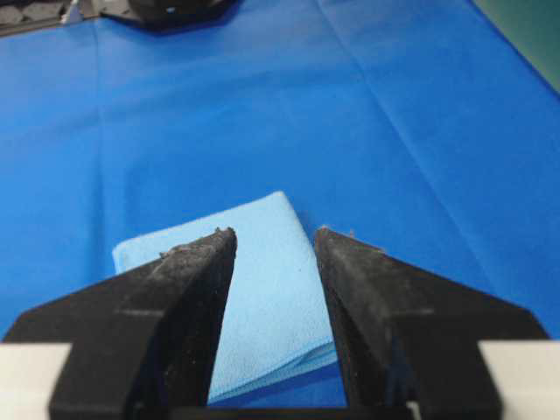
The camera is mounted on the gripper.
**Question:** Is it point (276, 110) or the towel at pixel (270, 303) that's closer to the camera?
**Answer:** the towel at pixel (270, 303)

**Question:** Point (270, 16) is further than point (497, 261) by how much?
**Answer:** 0.311 m

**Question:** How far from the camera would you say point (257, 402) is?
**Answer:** 0.351 m

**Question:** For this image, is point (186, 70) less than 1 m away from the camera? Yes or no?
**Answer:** yes

